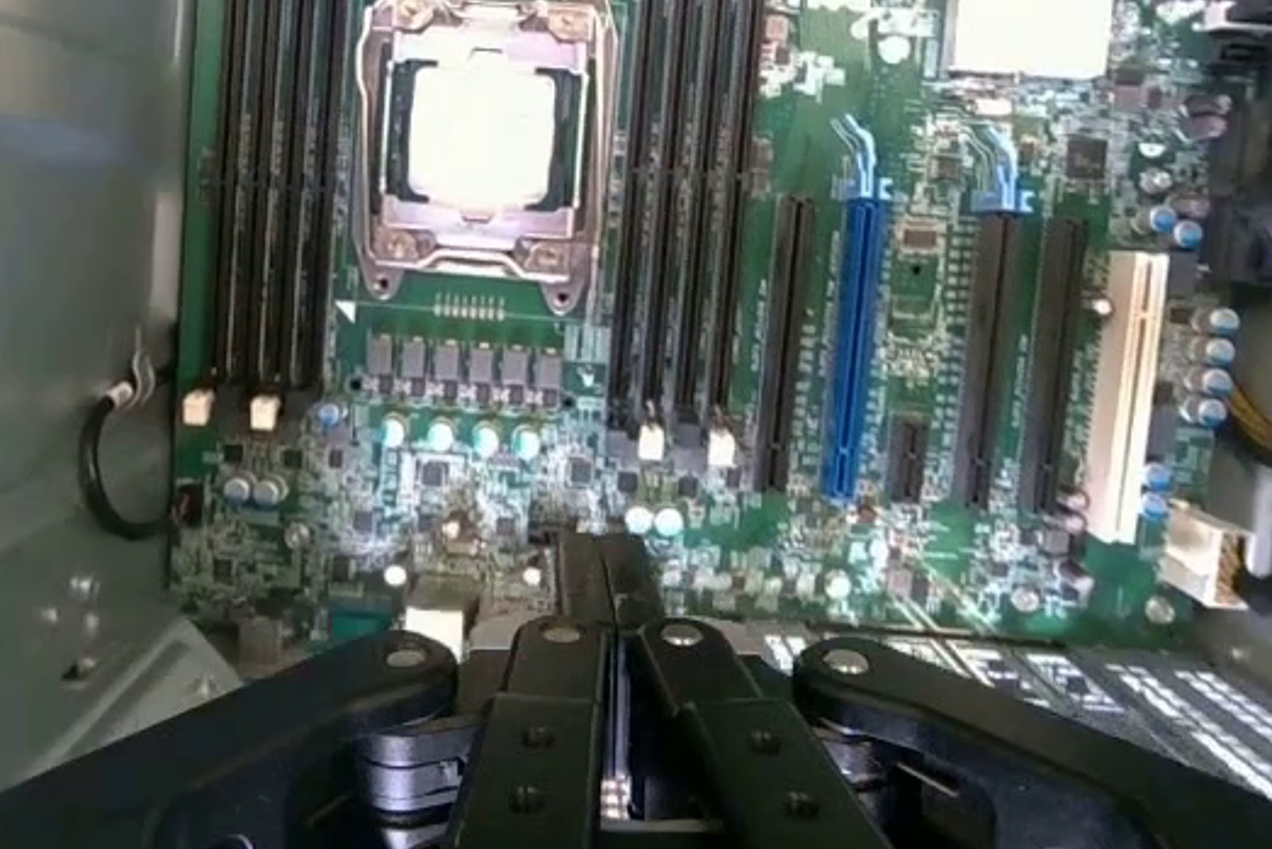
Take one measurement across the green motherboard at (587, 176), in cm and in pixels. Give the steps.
Physical span ≈ 30.9 cm
Opposite edges: (190, 176), (1205, 176)
Apparent span = 1205 - 190 = 1015 px
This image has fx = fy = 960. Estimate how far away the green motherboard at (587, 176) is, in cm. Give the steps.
Distance = focal length · physical span / apparent span = 960 · 30.9 / 1015 = 29.2 cm
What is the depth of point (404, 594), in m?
0.30
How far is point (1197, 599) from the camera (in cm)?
27.6
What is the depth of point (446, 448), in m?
0.29
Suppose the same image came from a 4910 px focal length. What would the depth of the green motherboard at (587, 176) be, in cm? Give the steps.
Distance = focal length · physical span / apparent span = 4910 · 30.9 / 1015 = 149.5 cm
